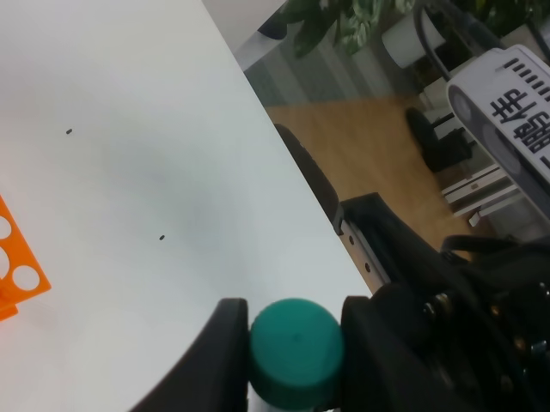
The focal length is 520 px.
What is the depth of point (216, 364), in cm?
9.0
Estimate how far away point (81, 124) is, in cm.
48.6
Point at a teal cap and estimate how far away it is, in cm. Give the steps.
Location: (296, 342)
Opposite edges: (251, 354), (343, 354)
Size in the image = 343 - 251 = 92 px
True size ≈ 1.9 cm
Distance = focal length * true size / size in the image = 520 * 1.9 / 92 = 10.7 cm
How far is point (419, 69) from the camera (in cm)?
484.7
